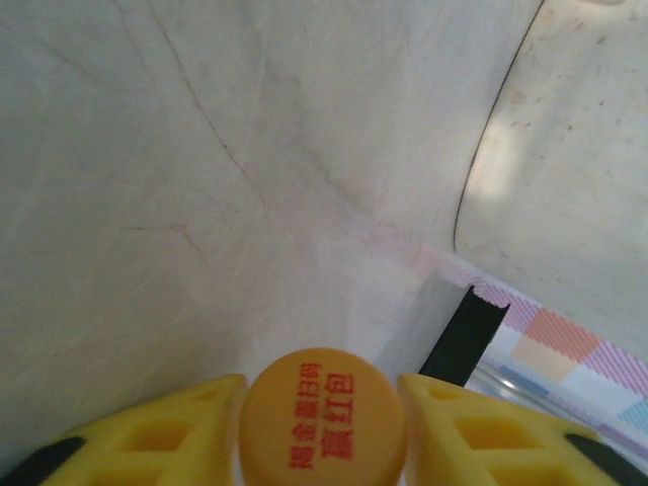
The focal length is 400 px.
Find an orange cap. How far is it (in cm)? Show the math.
Pixel: (322, 417)
Opposite edges: (240, 417), (404, 417)
Span in pixels = 404 - 240 = 164 px
Real span ~ 2.9 cm
Distance = focal length * real span / span in pixels = 400 * 2.9 / 164 = 7.1 cm
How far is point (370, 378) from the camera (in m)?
0.08
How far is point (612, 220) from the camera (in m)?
0.17
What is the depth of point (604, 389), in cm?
61.8
